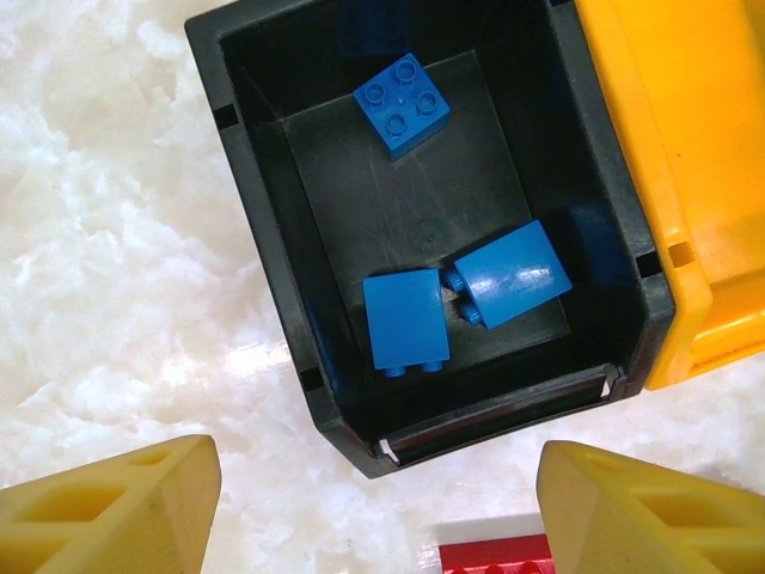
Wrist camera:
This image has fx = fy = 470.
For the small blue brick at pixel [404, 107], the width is 31 millimetres.
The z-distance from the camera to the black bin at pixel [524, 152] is 203 millimetres.
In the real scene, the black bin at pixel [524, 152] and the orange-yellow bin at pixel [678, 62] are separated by 90 millimetres, point to point.
